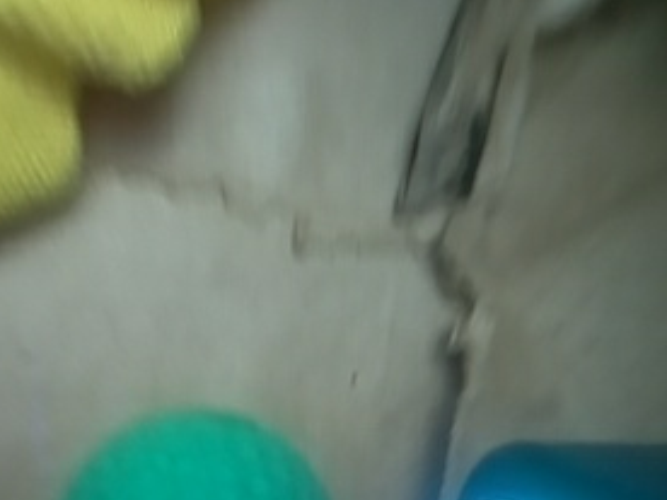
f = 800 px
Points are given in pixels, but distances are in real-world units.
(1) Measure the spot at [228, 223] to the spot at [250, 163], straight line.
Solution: 1.1 cm.
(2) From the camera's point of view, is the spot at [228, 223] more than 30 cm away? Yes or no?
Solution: No.
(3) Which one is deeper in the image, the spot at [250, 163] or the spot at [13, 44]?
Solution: The spot at [250, 163].
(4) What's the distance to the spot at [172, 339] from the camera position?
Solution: 12.9 cm.
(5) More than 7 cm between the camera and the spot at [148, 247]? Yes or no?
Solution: Yes.
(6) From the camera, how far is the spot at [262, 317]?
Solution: 13.4 cm.
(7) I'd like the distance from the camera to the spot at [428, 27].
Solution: 14.8 cm.
